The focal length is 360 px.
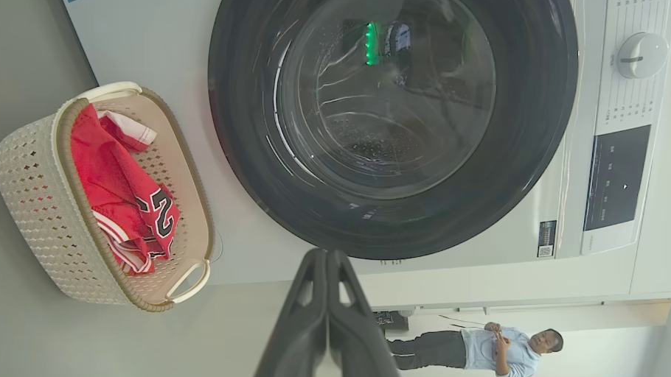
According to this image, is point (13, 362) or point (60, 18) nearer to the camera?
point (13, 362)

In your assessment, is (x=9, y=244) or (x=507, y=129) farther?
(x=507, y=129)

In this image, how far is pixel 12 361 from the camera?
40.9 cm

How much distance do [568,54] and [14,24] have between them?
69.9 centimetres

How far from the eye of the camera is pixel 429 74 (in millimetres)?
569

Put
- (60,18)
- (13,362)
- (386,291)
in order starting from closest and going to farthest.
(13,362), (60,18), (386,291)

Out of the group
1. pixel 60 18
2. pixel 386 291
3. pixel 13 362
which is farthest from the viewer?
pixel 386 291

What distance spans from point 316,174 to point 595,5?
43.0cm

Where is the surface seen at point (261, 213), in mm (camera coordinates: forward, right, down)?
(639, -131, 46)

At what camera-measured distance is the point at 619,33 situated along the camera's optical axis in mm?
481

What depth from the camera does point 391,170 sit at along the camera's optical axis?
0.61 meters

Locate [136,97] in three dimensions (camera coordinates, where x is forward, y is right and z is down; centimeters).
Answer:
(51.1, -28.2, -13.0)

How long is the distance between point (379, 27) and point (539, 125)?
0.872 feet

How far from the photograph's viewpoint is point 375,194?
1.957 feet

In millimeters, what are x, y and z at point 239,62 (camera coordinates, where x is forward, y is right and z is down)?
(513, -133, -176)

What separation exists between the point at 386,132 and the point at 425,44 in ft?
0.46

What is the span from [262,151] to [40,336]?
0.41 meters

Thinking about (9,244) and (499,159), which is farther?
(499,159)

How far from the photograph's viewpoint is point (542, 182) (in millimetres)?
564

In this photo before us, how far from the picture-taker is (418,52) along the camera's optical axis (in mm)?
562

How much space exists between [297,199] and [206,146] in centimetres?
17.5

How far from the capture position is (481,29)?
0.52 meters

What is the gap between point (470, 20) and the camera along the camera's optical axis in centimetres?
52.0
